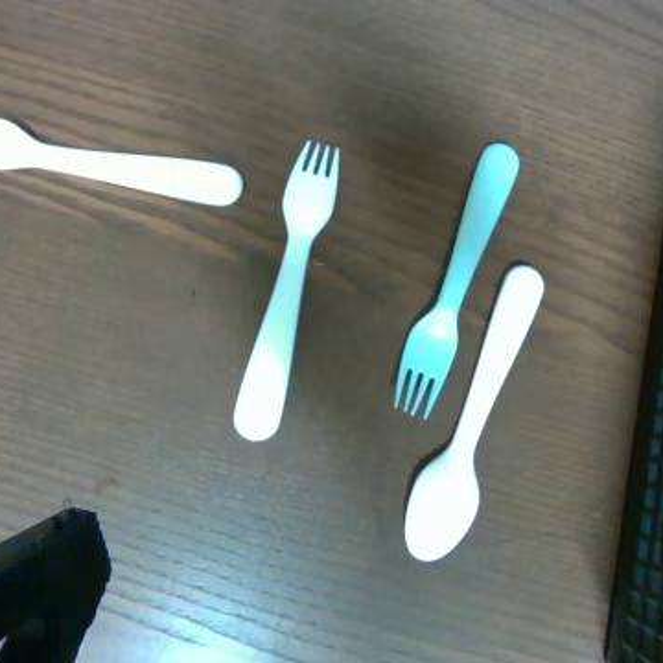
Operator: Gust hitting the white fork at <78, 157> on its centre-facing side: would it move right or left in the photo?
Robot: left
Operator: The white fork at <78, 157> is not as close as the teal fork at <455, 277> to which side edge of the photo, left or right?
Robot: right
